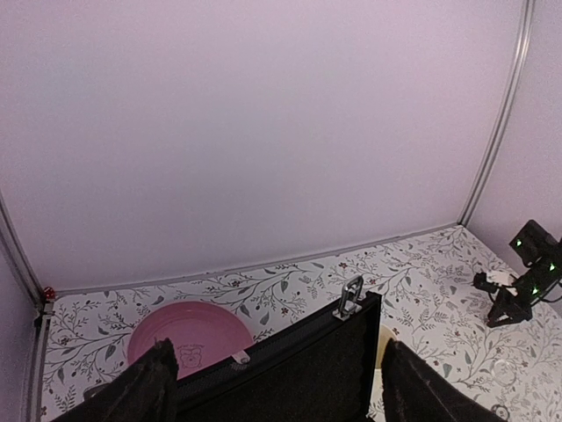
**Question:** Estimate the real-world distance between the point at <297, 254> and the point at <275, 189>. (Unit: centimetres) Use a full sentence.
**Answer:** Measured in 3D, the distance from the point at <297, 254> to the point at <275, 189> is 18.1 centimeters.

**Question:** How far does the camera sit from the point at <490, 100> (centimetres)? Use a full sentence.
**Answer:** In this image, the depth of the point at <490, 100> is roughly 65.0 centimeters.

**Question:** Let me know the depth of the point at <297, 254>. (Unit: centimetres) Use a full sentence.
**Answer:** The estimated depth of the point at <297, 254> from the camera is 66.1 centimeters.

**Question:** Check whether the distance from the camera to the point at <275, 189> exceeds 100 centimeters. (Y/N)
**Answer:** N

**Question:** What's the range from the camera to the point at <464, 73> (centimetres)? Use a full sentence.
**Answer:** The camera depth at the point at <464, 73> is 57.1 centimeters.

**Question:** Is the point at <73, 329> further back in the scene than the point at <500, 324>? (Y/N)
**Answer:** N

